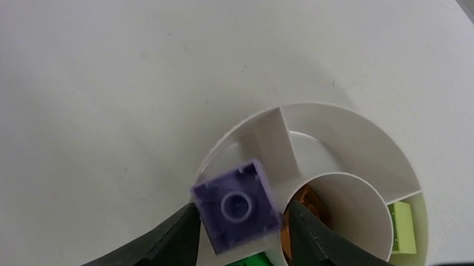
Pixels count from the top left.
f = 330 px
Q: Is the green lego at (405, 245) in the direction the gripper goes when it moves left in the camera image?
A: no
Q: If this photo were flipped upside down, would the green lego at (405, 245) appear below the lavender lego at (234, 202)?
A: no
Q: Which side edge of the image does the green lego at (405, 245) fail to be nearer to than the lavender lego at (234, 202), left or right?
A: left
